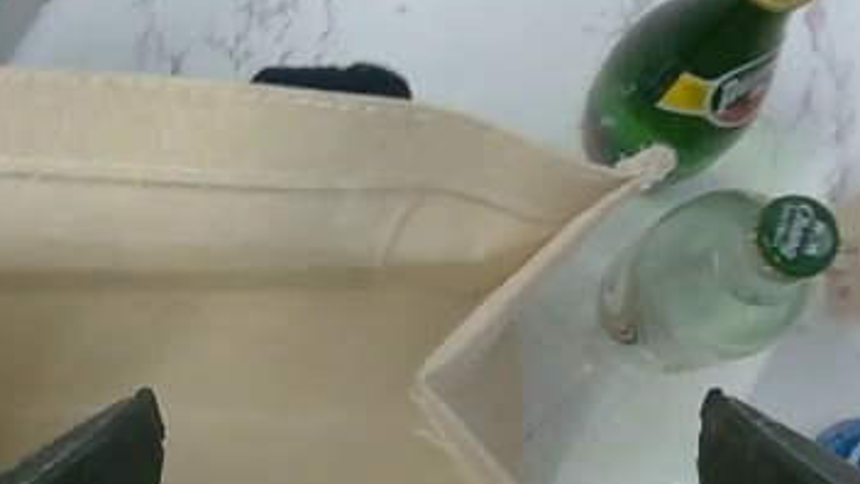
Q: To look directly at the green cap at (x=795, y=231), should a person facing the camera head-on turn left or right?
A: Left
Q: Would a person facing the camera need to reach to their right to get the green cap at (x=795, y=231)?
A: No
